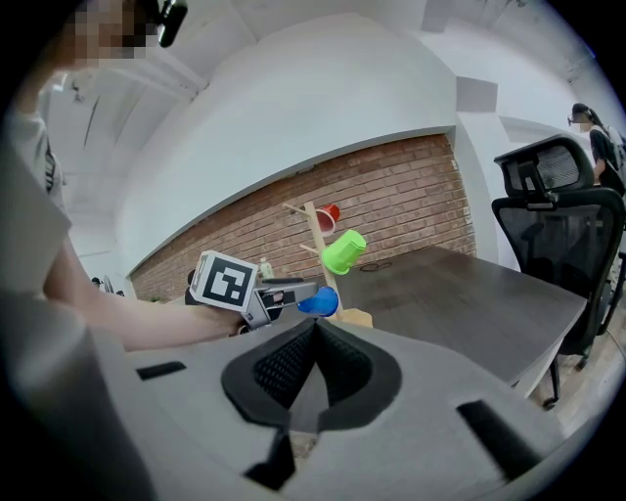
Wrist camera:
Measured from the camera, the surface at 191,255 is 125.1 cm away.
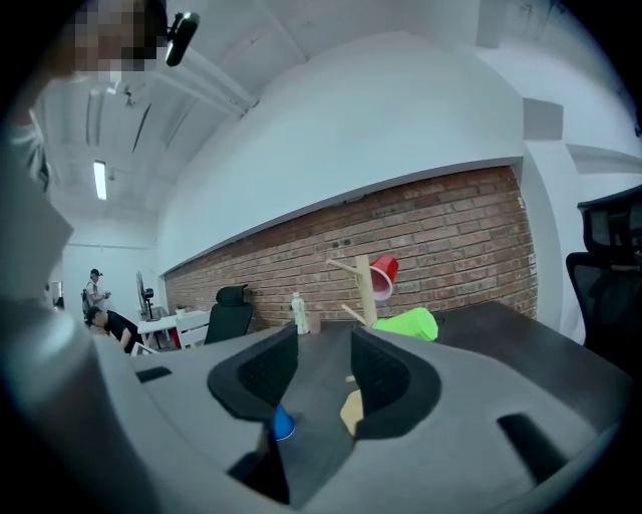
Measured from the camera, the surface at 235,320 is 94.3 cm away.
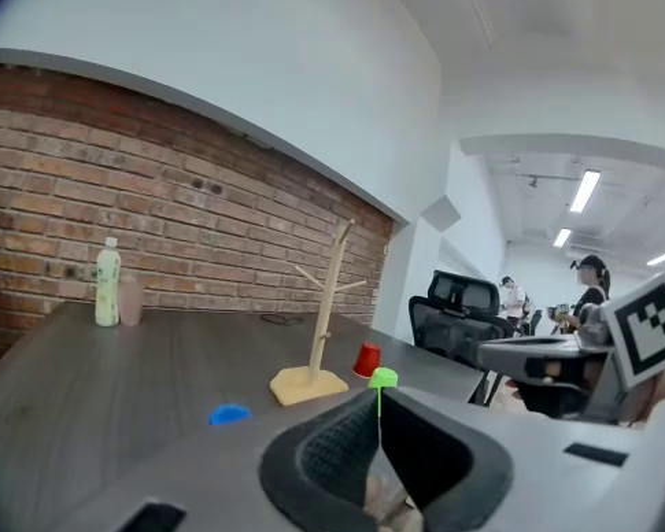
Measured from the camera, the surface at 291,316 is 94.8 cm away.
